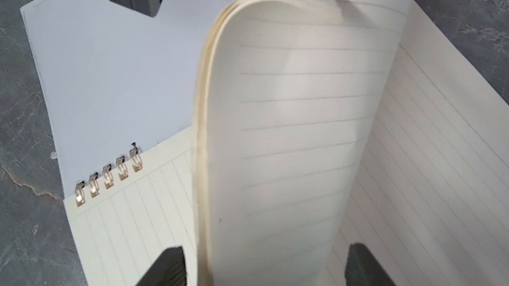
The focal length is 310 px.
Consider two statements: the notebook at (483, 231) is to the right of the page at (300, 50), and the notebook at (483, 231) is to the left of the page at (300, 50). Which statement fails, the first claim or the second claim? The second claim.
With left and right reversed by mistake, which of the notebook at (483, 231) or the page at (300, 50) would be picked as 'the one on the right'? The page.
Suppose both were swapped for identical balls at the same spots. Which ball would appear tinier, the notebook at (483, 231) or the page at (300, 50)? The notebook.
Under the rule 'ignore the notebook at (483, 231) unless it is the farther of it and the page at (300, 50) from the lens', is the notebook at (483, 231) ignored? No.
